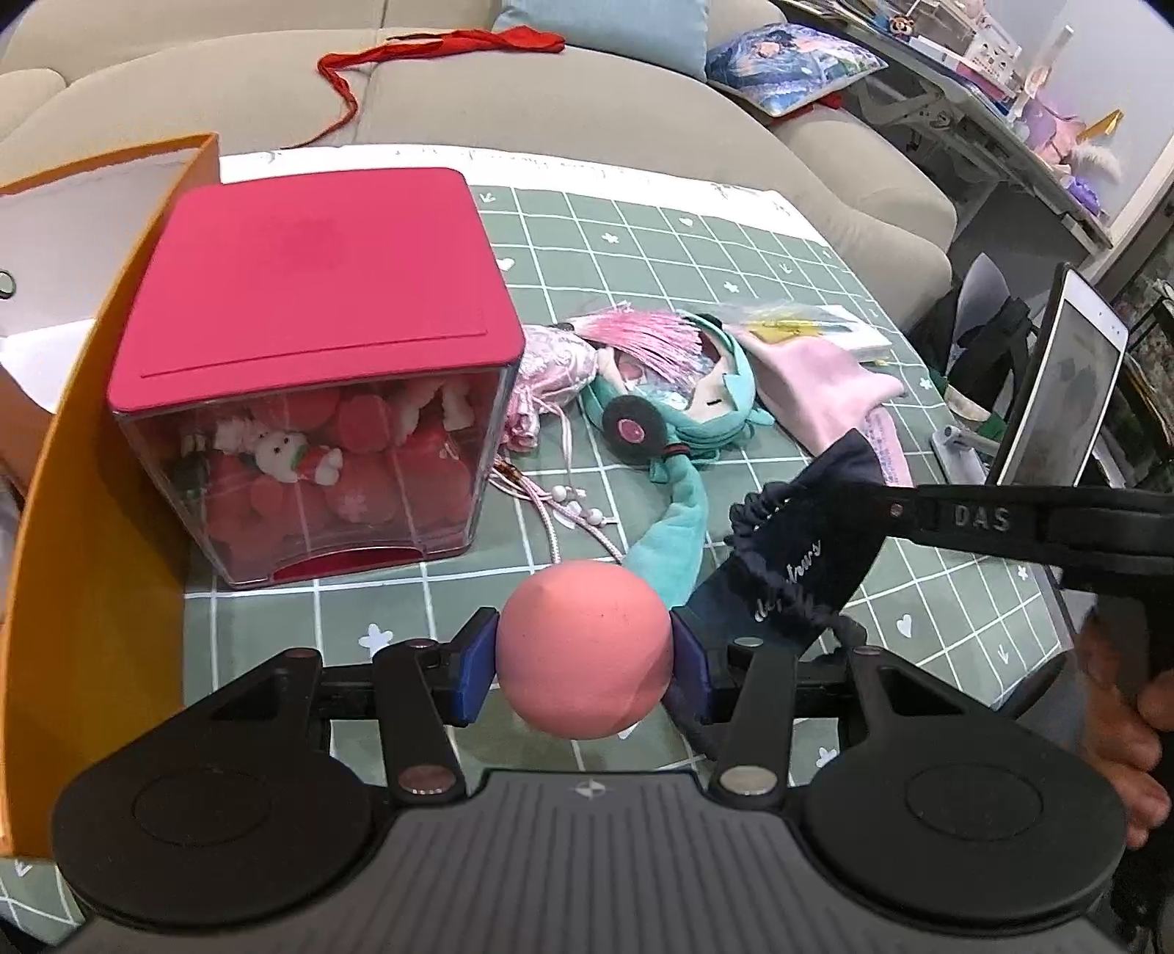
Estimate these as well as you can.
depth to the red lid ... 14 cm.
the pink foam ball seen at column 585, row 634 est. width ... 4 cm.
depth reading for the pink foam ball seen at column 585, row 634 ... 12 cm.
